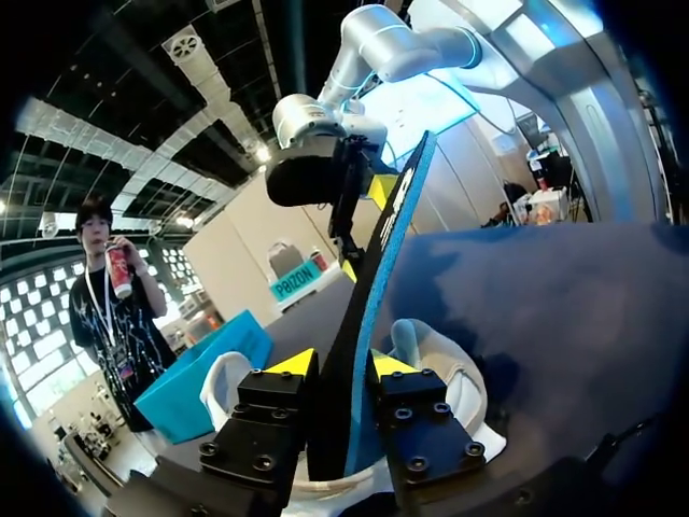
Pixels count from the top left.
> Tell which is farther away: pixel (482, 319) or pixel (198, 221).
pixel (198, 221)
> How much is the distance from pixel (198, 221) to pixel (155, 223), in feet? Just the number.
5.4
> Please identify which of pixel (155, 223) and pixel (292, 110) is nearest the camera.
pixel (292, 110)
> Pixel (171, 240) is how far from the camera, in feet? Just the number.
19.7
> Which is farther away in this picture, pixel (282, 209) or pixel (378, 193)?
pixel (282, 209)
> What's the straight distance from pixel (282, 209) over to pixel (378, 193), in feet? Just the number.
7.2
